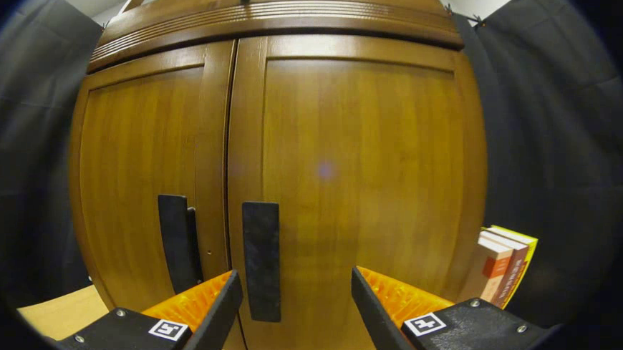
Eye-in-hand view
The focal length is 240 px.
Report the depth value at point <214, 216>. Answer: It's 0.209 m away.
What's the distance to point <289, 61> from the camera position? Answer: Depth: 0.207 m.
From the camera, how far is point <222, 265>? Answer: Estimated at 0.212 m.
Could you tell me how far apart point <289, 61> and point <335, 55> really are? Answer: About 0.049 m apart.
Camera distance of point <409, 242>? Answer: Around 0.215 m.
Tell me the distance from the viewpoint to point <278, 266>. Answer: That's 0.178 m.
the camera and point <288, 49> less than 0.13 m apart? True or false? Answer: False.
